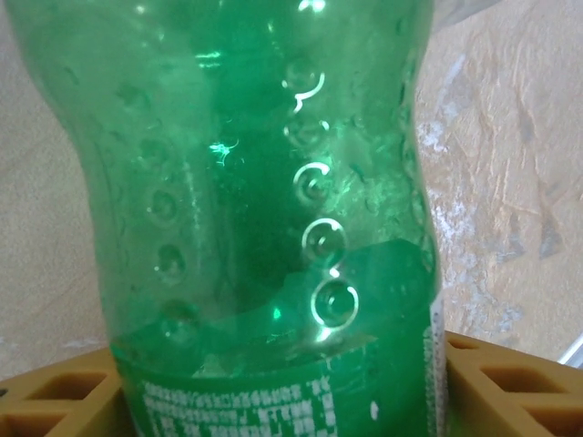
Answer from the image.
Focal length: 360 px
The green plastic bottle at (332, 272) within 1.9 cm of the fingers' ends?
no
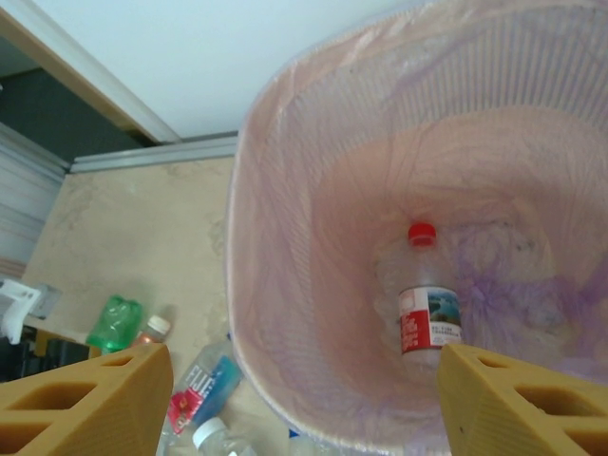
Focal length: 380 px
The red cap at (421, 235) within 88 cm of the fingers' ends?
yes
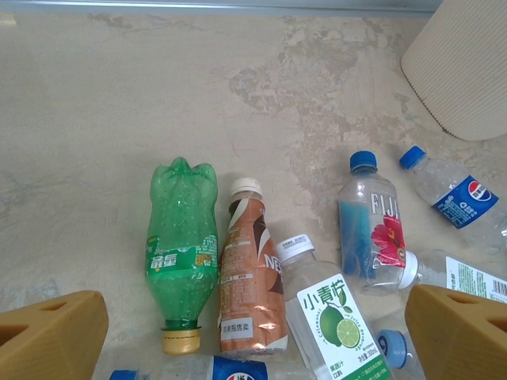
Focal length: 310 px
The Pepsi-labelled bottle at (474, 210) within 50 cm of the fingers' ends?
yes
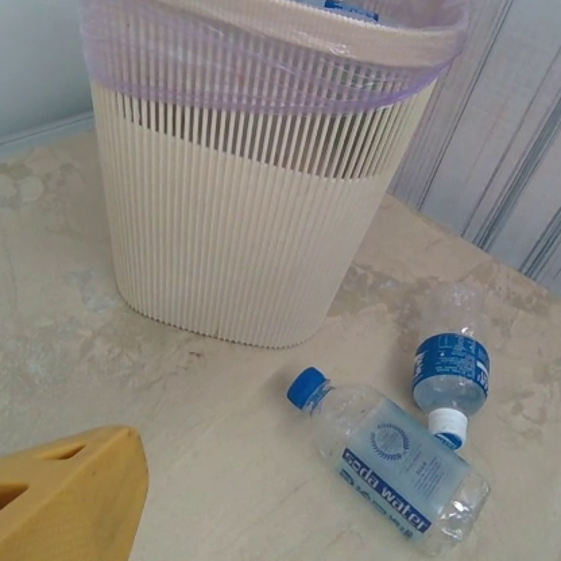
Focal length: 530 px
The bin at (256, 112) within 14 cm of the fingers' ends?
no
